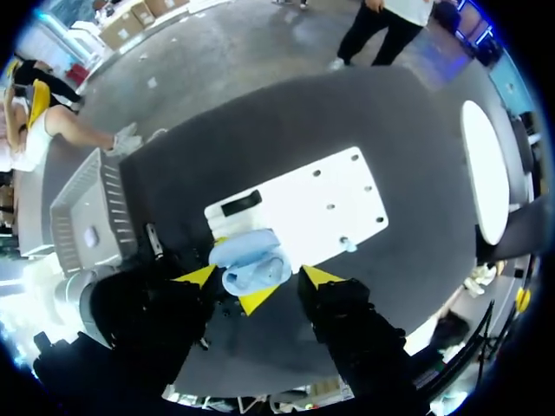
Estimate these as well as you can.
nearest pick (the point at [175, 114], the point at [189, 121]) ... the point at [189, 121]
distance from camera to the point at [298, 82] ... 12.5 inches
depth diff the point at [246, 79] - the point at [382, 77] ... 31.2 inches
